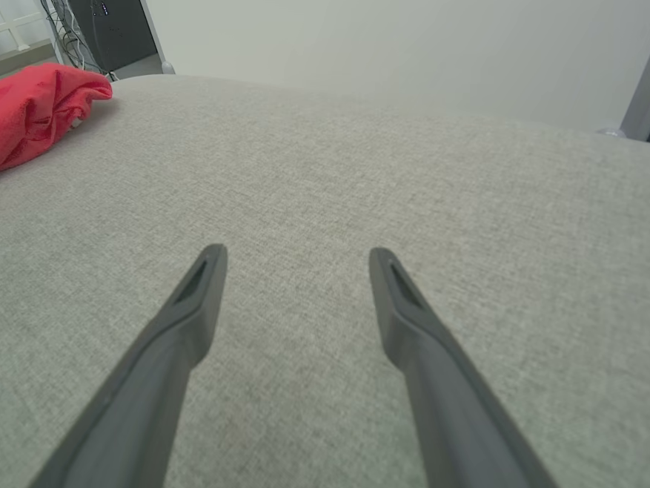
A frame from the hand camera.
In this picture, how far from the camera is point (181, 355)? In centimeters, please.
7.3 cm

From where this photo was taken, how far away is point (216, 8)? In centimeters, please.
73.2 cm

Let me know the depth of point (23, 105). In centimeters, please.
24.5 cm

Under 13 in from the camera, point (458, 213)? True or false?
True

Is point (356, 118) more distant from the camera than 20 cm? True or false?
True

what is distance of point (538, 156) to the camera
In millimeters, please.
220 mm

